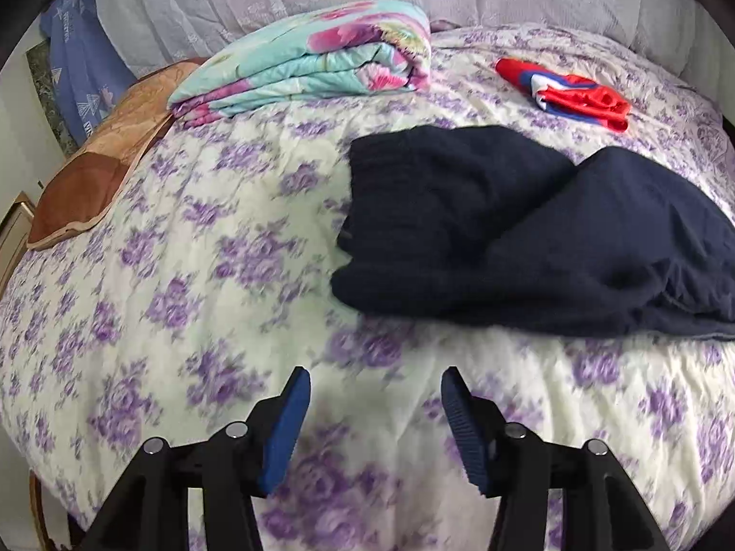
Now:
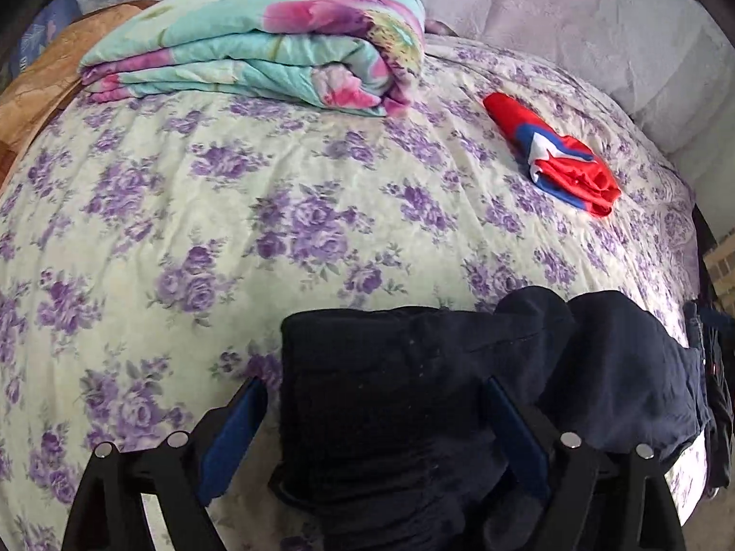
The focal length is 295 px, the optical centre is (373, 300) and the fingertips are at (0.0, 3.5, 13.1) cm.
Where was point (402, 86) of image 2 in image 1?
[417, 65]
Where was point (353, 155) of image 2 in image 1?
[396, 110]
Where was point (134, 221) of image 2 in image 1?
[256, 165]
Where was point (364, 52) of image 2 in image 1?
[384, 50]
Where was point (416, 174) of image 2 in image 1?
[443, 114]
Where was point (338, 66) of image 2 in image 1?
[370, 64]
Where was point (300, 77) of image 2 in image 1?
[347, 77]
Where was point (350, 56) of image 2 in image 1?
[376, 55]
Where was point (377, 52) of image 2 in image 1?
[392, 48]
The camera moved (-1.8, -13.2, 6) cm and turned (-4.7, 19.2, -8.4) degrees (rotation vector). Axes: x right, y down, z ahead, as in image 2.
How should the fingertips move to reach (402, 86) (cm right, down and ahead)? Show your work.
In image 1: (417, 65)
Lens distortion: too large to triangulate
Estimated depth ≈ 22.4 cm
Right of the camera ≈ 2.7 cm
Down from the camera ≈ -20.3 cm
Offset = (right, down, depth) − fingertips = (2.7, -20.3, 22.4) − (0.0, 3.5, 13.1) = (2.7, -23.8, 9.3) cm
Between the fingers? no
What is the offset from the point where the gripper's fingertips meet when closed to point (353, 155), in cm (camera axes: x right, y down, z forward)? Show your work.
In image 1: (396, 110)
Lens distortion: too large to triangulate
Estimated depth ≈ 21.3 cm
Right of the camera ≈ -1.6 cm
Down from the camera ≈ -11.5 cm
Offset = (right, down, depth) − fingertips = (-1.6, -11.5, 21.3) − (0.0, 3.5, 13.1) = (-1.6, -15.0, 8.2) cm
Between the fingers? no
